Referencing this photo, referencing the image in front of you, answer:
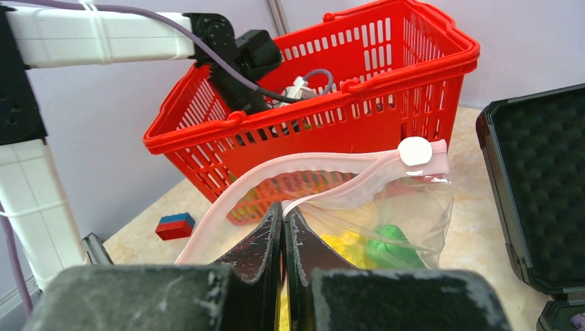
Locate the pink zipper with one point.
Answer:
[324, 161]

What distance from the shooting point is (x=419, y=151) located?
0.156 meters

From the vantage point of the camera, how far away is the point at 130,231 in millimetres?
665

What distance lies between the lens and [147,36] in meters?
0.354

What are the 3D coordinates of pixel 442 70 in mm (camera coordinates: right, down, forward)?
(168, -109, 333)

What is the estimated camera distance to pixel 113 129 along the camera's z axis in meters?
0.672

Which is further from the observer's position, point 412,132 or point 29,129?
point 412,132

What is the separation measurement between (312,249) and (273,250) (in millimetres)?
12

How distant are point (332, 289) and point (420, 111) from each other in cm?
39.7

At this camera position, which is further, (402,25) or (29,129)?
(402,25)

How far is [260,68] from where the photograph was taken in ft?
1.564

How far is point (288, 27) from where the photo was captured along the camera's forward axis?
2.902ft

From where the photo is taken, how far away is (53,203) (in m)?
0.340

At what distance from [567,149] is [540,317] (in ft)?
0.595

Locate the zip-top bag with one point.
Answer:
[421,207]

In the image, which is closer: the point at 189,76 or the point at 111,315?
the point at 111,315

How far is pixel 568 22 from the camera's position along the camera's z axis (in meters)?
0.474

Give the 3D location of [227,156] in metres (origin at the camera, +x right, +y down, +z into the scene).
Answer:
(-0.095, -0.017, 0.435)

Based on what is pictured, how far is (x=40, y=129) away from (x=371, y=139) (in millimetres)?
388
